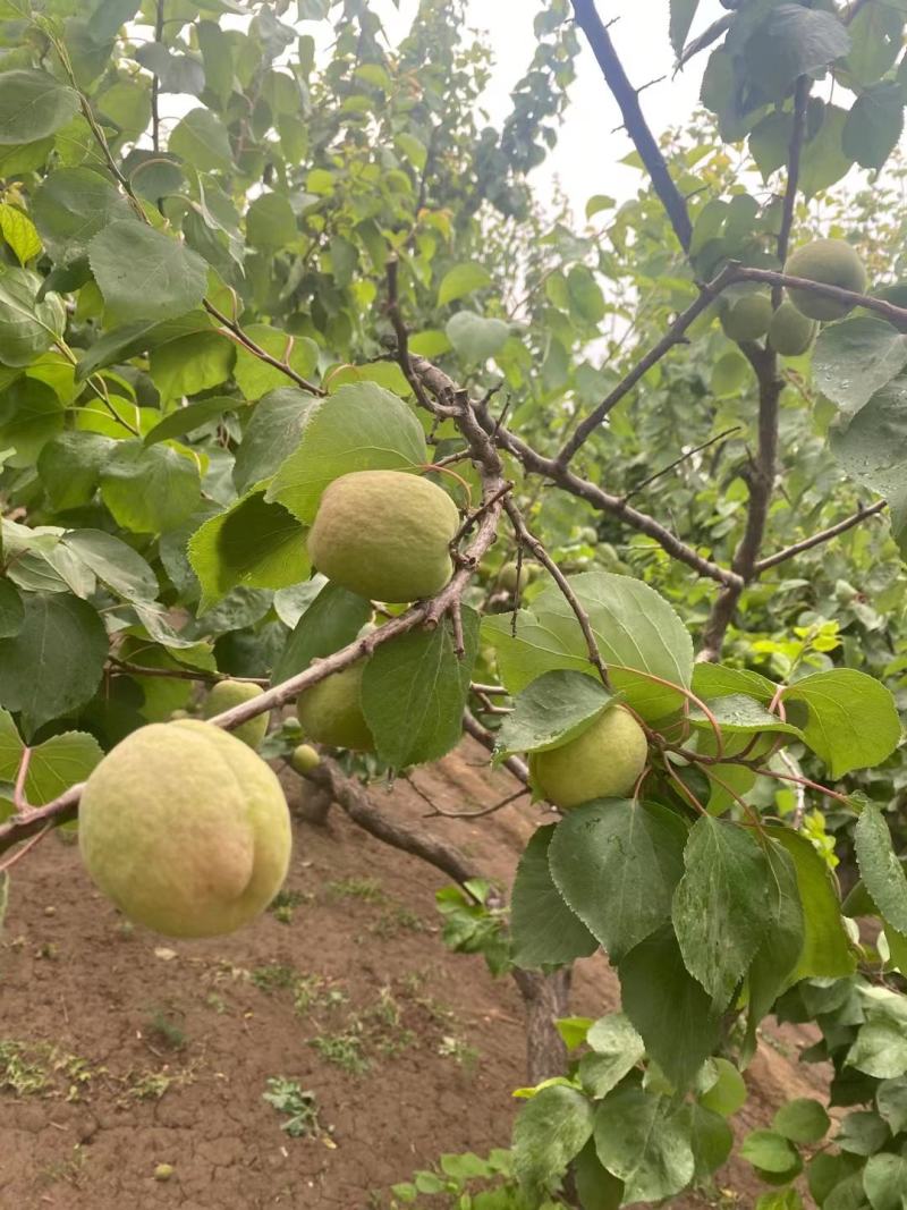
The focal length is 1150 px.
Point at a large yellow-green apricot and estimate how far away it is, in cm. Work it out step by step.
Position in the image: (185, 830)
Edge pixels: (120, 743), (253, 917)
Apparent size = √((253 - 120)² + (917 - 743)²) = 219 px
Physical size ≈ 5.2 cm
Depth = focal length · physical size / apparent size = 1150 · 5.2 / 219 = 27.3 cm
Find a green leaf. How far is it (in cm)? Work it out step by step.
Position in the image: (616, 636)
Edge pixels: (483, 625), (691, 653)
Apparent size = √((691 - 483)² + (653 - 625)²) = 210 px
Physical size ≈ 7.0 cm
Depth = focal length · physical size / apparent size = 1150 · 7.0 / 210 = 38.3 cm
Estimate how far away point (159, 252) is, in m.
0.420
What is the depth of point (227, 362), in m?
0.518
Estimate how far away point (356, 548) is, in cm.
32.5
